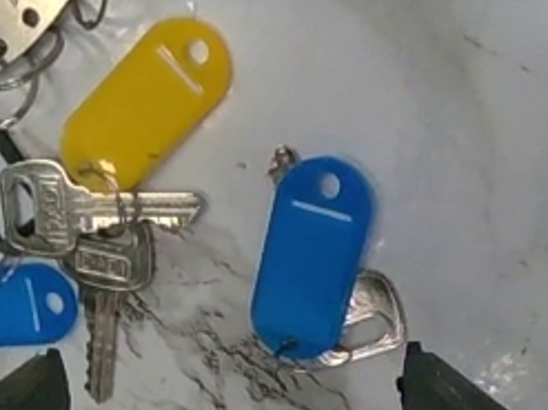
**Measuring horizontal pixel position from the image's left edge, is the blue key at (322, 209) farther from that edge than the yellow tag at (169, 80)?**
Yes

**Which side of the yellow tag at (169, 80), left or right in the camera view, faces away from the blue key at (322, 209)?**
Left

